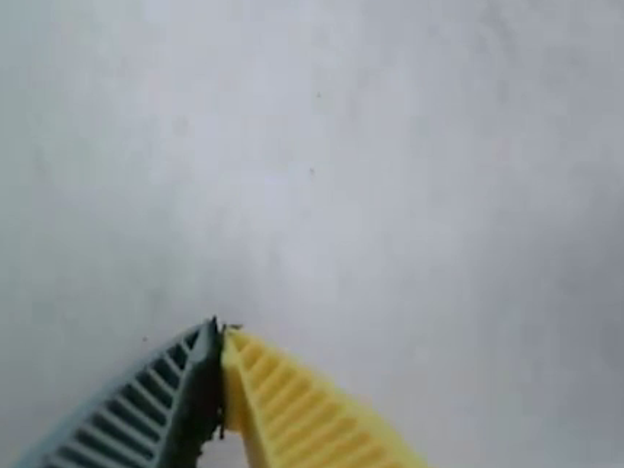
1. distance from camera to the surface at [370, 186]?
0.14 metres
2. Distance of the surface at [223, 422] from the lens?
0.12 metres
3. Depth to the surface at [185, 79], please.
0.14 metres
